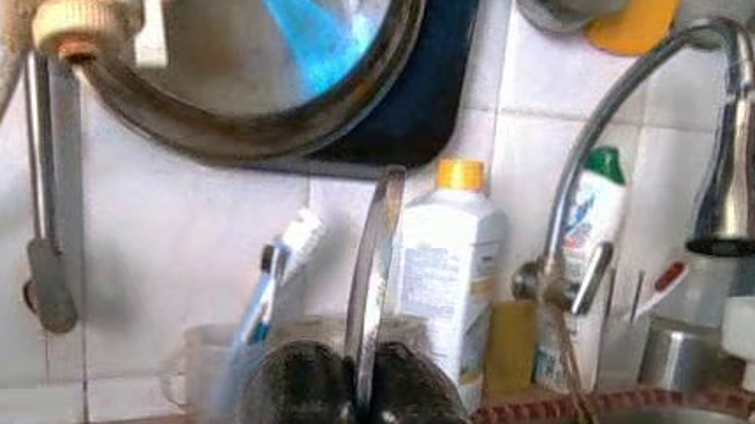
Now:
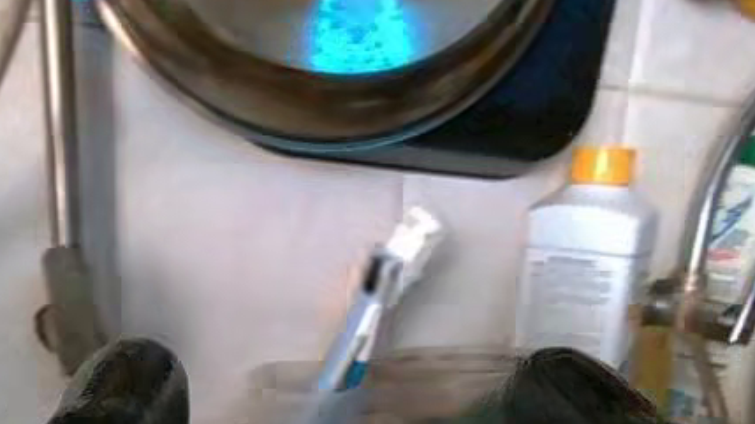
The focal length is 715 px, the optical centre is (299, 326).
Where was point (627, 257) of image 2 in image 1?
[470, 246]
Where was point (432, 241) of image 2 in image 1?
[316, 235]
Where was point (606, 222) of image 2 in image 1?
[454, 219]
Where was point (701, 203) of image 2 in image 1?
[558, 200]
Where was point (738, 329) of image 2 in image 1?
[577, 303]
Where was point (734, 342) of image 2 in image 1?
[577, 313]
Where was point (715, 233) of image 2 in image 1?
[569, 224]
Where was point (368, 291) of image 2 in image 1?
[266, 271]
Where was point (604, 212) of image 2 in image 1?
[454, 210]
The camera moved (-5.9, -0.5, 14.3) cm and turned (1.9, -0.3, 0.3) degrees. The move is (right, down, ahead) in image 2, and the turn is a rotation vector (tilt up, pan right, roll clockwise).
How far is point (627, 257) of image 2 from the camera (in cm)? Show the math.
Same point in image 1: (470, 246)
Lens distortion: small
With the camera's turn undone = (470, 246) rotated by (-1.9, 0.3, -0.3) degrees = (473, 269)
Parallax in x = 473 - 627 = -154 px
Pixels from centre = 473 - 299 = 174 px
Depth = (focal length * move right - pixels from centre * move ahead) / parallax = (715 * (-5.9) - 174 * 14.3) / (-154) = (-4218.5 - 2488.2) / (-154) = -6706.7 / (-154) = 43.5 cm
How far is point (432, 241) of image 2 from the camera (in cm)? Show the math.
Same point in image 1: (316, 235)
Lens distortion: small
With the camera's turn undone = (316, 235) rotated by (-1.9, 0.3, -0.3) degrees = (319, 259)
Parallax in x = 319 - 432 = -113 px
Pixels from centre = 319 - 299 = 20 px
Depth = (focal length * move right - pixels from centre * move ahead) / parallax = (715 * (-5.9) - 20 * 14.3) / (-113) = (-4218.5 - 286) / (-113) = -4504.5 / (-113) = 39.9 cm
